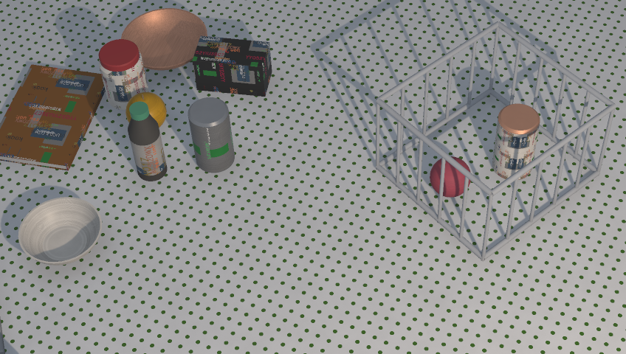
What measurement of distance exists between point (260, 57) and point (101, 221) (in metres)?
0.41

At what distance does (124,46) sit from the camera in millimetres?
1994

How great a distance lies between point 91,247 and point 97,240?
15 mm

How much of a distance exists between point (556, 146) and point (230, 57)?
0.60 m

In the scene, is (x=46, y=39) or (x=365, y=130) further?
(x=46, y=39)

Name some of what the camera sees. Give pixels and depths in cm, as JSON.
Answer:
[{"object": "jar", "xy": [122, 71], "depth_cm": 197.7}, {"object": "bottle", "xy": [146, 143], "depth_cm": 187.1}]

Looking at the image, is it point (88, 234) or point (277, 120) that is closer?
point (88, 234)

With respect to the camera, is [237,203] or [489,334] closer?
[489,334]

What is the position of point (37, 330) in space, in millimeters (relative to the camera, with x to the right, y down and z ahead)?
(-418, 233, 1762)

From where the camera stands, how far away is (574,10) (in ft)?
7.13

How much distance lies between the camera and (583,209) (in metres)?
1.87

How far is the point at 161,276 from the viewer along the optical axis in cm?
181.8

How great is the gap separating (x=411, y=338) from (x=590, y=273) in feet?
0.99

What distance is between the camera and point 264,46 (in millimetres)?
2034

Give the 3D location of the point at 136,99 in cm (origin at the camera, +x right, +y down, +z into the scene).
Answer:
(-30.1, -13.1, 197.9)

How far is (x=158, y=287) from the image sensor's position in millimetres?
1804

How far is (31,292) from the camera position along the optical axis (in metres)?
1.81

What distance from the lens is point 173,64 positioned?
2.11 m
